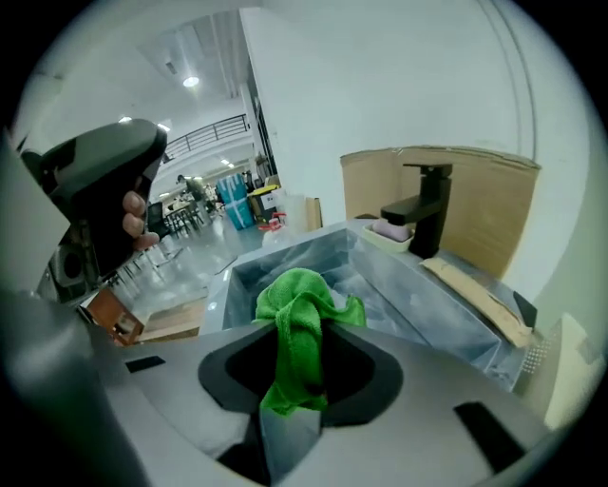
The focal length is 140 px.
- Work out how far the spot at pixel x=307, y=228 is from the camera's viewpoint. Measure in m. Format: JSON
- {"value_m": 1.256}
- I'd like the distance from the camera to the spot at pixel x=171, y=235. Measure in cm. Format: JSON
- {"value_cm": 336.7}
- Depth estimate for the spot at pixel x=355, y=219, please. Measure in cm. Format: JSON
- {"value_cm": 45.5}
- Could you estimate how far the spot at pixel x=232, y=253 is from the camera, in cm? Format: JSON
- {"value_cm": 171.8}
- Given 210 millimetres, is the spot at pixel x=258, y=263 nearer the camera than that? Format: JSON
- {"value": false}
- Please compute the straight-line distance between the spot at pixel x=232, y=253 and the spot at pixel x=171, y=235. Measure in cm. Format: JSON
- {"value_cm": 349.0}
